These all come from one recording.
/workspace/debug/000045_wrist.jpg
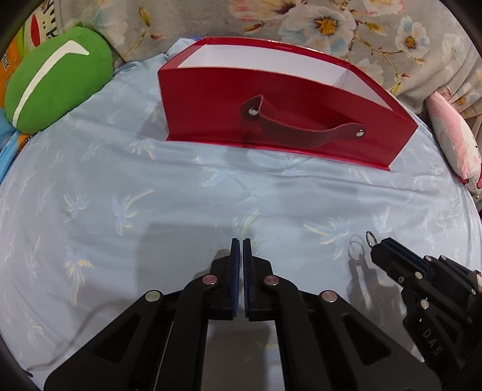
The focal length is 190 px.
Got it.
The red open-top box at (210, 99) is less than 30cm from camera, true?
yes
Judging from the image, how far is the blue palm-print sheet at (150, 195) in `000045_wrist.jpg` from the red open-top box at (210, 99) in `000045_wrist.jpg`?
10.8cm
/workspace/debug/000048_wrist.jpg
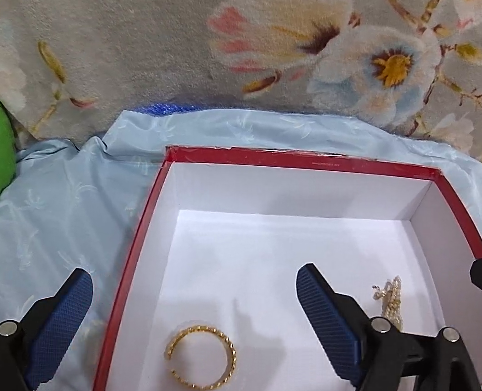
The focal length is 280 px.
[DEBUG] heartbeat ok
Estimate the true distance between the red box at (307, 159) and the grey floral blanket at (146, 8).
24.8cm
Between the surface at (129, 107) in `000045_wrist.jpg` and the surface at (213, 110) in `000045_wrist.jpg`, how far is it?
19.2cm
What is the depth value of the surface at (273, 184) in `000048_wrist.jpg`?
30.0cm
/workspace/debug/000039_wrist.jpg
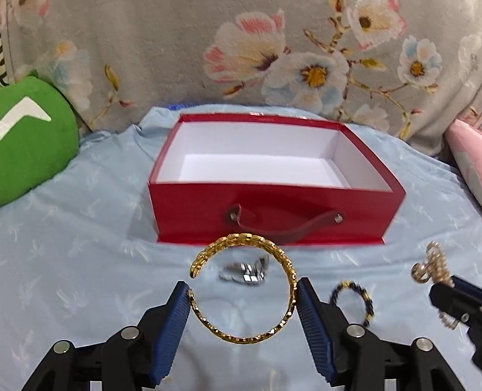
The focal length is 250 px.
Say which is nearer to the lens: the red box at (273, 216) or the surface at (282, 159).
the red box at (273, 216)
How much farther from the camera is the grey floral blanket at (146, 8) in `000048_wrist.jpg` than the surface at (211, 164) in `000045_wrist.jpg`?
7.5cm
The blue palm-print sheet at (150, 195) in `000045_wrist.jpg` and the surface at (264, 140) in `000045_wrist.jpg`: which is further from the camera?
the surface at (264, 140) in `000045_wrist.jpg`
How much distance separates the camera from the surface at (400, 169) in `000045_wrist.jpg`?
22.8cm
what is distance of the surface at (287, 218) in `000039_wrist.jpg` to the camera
28.6cm
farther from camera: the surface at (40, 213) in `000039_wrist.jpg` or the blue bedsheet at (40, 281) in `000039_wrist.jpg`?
the surface at (40, 213) in `000039_wrist.jpg`
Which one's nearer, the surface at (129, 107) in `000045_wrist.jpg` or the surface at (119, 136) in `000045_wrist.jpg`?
the surface at (119, 136) in `000045_wrist.jpg`
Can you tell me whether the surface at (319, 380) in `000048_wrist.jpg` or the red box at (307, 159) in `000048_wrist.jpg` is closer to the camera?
the surface at (319, 380) in `000048_wrist.jpg`
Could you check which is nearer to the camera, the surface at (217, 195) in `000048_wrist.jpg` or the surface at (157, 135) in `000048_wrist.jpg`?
the surface at (217, 195) in `000048_wrist.jpg`
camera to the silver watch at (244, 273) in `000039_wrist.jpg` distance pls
26.0cm
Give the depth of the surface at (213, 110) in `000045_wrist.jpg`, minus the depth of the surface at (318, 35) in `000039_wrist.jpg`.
-27.7cm
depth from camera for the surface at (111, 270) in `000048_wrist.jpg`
25.5cm
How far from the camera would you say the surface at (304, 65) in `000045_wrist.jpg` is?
30.8cm
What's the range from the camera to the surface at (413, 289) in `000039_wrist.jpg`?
24.9cm
